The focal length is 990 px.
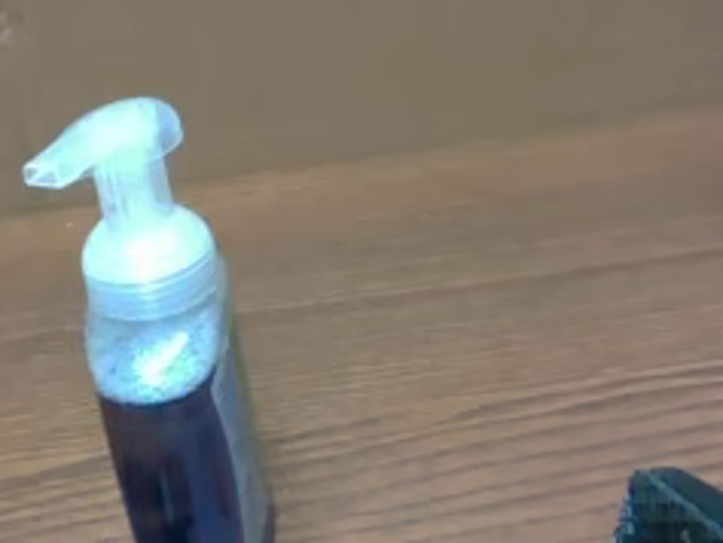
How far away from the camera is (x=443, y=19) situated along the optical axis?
1.969 ft

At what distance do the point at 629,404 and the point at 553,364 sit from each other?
0.037 metres

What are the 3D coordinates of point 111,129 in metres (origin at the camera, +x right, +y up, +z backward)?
(-0.072, 0.041, -0.277)

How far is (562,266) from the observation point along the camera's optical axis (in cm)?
51.1

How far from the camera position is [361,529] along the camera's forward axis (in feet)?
1.216

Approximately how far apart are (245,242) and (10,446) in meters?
0.189

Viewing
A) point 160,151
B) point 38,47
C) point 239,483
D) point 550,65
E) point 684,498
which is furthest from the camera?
point 550,65

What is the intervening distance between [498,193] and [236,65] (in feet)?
0.553

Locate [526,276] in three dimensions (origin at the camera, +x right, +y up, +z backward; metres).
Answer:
(0.075, -0.001, -0.508)

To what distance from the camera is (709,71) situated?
2.121 feet

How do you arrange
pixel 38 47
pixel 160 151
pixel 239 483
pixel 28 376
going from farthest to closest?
pixel 38 47 → pixel 28 376 → pixel 239 483 → pixel 160 151

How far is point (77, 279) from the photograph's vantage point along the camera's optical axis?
0.540m

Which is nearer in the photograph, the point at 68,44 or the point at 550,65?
the point at 68,44

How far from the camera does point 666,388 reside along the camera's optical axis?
0.429 meters

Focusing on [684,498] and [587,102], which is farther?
[587,102]

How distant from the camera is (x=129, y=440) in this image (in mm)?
296

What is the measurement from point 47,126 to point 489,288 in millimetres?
285

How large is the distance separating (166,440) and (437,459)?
0.136 m

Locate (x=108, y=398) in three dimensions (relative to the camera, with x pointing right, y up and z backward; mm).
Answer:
(-75, -38, -292)

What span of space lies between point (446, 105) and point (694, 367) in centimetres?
24.7

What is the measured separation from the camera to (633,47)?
63.0cm

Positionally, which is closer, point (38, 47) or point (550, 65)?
point (38, 47)

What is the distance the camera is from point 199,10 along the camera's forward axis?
0.570 metres
